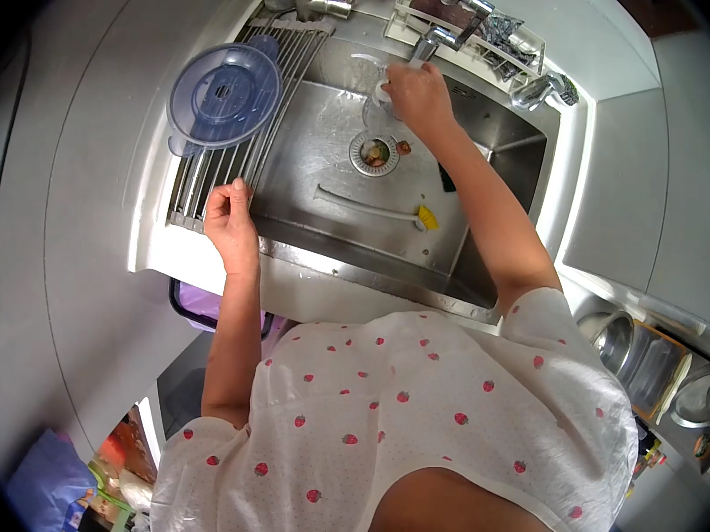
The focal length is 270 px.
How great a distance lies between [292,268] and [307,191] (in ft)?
0.808

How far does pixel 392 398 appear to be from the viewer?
186 mm

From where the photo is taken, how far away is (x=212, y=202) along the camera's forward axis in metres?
0.280

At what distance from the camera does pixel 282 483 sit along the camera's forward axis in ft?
0.450

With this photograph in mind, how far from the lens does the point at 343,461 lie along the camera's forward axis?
5.91 inches

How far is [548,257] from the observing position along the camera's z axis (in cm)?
24.6

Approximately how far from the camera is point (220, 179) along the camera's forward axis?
1.190 feet

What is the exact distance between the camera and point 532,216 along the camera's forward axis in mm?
405

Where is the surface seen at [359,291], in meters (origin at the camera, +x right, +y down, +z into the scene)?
(0.007, 0.039, 0.420)

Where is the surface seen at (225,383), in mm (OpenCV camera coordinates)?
(-156, 138, 279)

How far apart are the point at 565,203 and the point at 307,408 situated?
0.507 meters

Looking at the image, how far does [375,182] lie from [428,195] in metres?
0.126

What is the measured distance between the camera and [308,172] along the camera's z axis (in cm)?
57.8

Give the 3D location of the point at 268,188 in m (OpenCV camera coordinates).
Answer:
(-0.198, -0.177, 0.587)

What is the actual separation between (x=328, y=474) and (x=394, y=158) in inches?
23.38

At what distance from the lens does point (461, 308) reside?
437 mm

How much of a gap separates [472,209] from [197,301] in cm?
59.1
